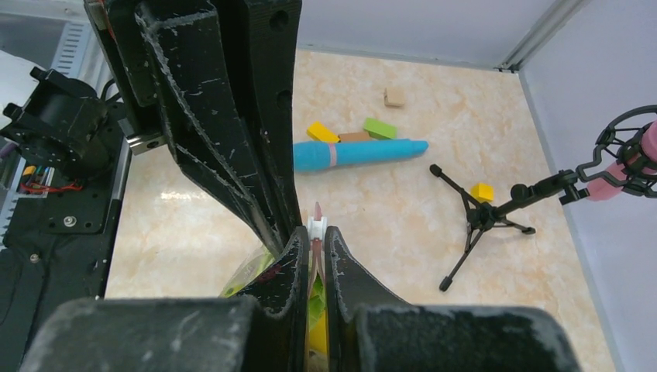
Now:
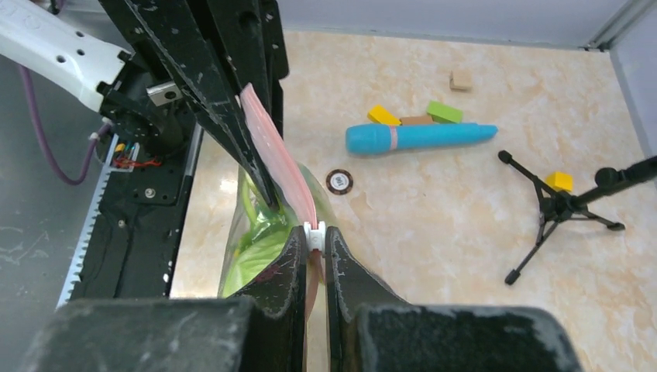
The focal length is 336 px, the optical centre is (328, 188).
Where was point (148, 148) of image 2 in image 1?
[66, 171]
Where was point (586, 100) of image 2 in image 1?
[502, 116]
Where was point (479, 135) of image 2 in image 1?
[412, 150]
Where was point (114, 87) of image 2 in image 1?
[23, 108]
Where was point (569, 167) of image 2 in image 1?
[490, 178]
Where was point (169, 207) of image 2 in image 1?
[94, 235]
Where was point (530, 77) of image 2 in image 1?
[455, 94]
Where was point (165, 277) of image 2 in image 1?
hidden
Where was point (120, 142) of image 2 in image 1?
[29, 164]
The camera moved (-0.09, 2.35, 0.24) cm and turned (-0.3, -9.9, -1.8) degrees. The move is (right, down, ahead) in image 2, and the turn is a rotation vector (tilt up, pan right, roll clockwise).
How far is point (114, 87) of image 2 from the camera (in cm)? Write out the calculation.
Match in image 1: (23, 108)
Lens distortion: small
Corrected for the turn = (23, 108) rotated by (0.3, 9.9, 1.8) degrees = (117, 109)
Disparity in y = 109 − 87 = 22 px
Pixels from centre = 109 − 188 = -79 px
Depth = (focal length × move down − pixels from centre × move ahead) / disparity = (336 × 2.35 − (-79) × 0.24) / 22 = (789.6 − (-18.96)) / 22 = 808.56 / 22 = 36.8 cm
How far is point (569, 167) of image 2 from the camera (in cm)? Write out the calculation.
Match in image 1: (490, 178)
Lens distortion: small
Corrected for the turn = (490, 178) rotated by (0.3, 9.9, 1.8) degrees = (569, 182)
Disparity in y = 182 − 167 = 15 px
Pixels from centre = 182 − 188 = -6 px
Depth = (focal length × move down − pixels from centre × move ahead) / disparity = (336 × 2.35 − (-6) × 0.24) / 15 = (789.6 − (-1.44)) / 15 = 791.04 / 15 = 52.7 cm
